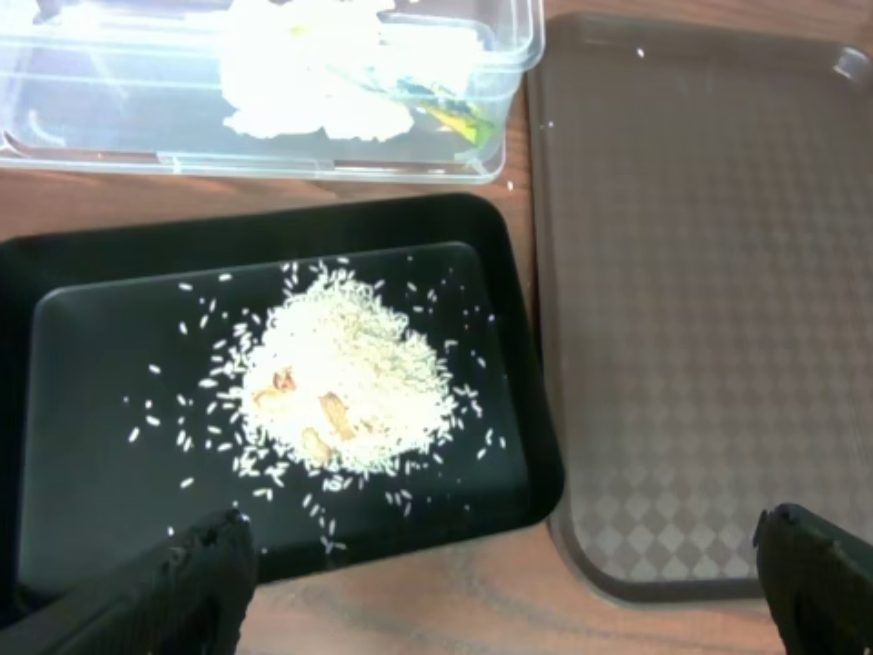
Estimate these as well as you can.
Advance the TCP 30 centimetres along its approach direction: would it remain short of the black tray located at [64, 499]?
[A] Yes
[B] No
B
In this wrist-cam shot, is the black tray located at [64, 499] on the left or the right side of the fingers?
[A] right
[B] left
B
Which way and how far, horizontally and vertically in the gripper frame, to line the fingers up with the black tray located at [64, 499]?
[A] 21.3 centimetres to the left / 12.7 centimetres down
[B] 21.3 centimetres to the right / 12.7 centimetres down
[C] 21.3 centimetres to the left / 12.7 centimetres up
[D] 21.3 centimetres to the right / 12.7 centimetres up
A
